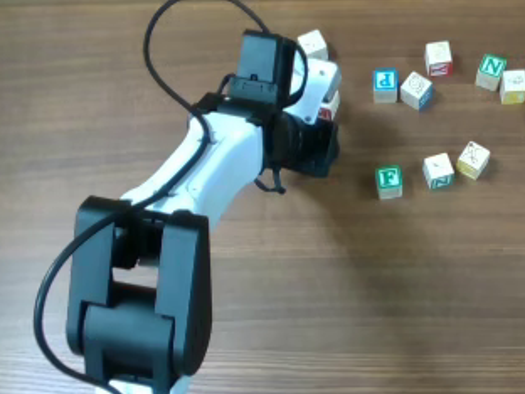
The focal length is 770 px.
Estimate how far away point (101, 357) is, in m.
0.573
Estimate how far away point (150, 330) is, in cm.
55.7
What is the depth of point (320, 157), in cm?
88.4
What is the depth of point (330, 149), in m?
0.878
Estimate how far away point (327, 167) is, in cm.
88.5
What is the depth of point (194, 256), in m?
0.541
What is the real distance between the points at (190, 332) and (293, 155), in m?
0.354
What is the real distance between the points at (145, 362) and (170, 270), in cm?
7.5
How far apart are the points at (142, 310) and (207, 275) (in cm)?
5.4
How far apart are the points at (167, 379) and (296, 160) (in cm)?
38.4
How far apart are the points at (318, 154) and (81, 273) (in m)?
0.392
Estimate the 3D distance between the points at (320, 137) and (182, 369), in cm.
40.5
